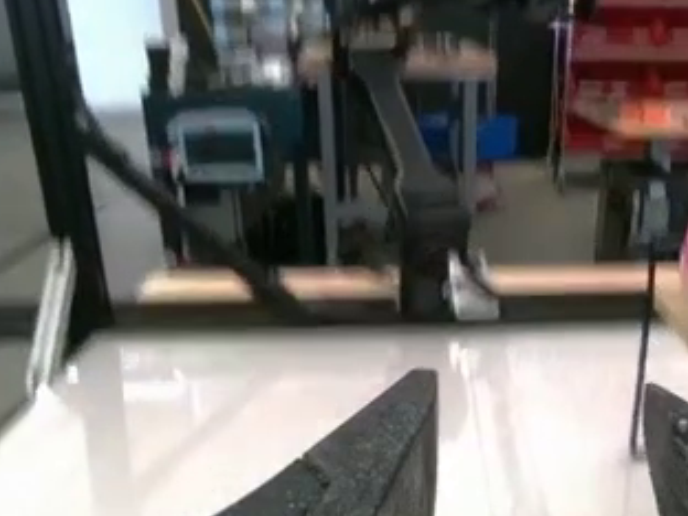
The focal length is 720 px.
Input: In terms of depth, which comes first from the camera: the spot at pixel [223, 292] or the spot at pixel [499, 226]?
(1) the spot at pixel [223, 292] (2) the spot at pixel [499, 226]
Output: 1
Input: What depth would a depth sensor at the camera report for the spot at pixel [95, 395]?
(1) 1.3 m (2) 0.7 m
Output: 2
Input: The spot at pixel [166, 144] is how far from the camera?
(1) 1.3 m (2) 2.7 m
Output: 2
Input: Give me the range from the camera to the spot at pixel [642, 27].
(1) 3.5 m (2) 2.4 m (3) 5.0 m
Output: 1
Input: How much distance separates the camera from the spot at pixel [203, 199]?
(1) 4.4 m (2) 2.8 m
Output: 2
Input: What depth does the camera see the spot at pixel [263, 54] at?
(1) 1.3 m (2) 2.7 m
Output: 2
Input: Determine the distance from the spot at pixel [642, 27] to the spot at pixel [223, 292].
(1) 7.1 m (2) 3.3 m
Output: 2
